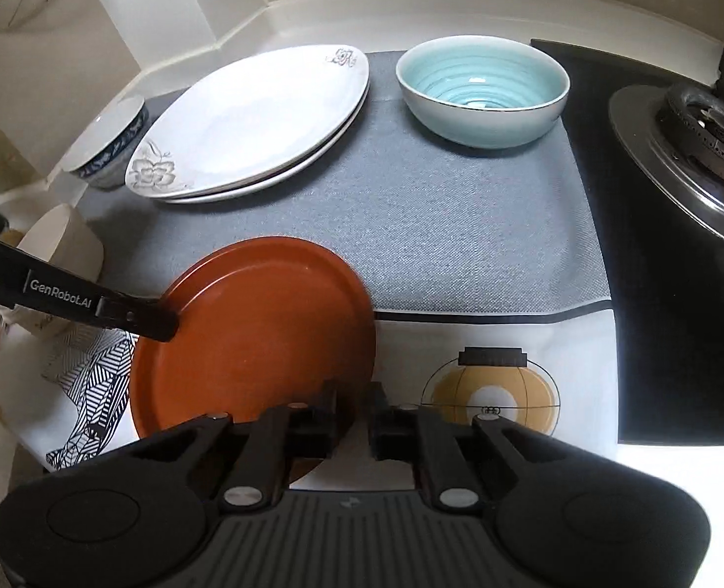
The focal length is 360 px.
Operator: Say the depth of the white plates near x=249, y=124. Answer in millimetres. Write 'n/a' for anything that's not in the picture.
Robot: That's 297 millimetres.
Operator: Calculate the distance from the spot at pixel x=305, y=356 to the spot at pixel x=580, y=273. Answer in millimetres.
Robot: I'd say 147 millimetres.
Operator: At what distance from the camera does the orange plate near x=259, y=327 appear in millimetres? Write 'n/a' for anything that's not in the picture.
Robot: Around 180 millimetres.
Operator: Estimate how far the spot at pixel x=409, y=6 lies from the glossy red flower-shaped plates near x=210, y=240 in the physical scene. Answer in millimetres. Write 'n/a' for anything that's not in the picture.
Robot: n/a
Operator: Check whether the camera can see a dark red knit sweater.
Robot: No
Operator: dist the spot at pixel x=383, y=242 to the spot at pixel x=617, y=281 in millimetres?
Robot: Around 135 millimetres, point to point.
